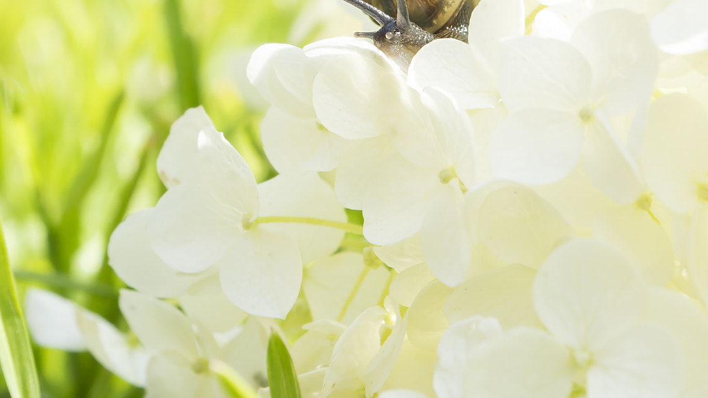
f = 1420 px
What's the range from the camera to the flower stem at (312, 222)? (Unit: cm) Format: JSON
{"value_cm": 20.2}
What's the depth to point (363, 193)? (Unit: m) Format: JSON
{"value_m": 0.194}
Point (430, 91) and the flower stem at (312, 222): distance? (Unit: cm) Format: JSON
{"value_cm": 2.9}
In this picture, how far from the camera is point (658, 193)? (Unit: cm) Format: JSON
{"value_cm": 18.0}
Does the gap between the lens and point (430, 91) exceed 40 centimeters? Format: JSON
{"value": false}
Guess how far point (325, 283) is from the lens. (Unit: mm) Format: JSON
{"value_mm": 214}
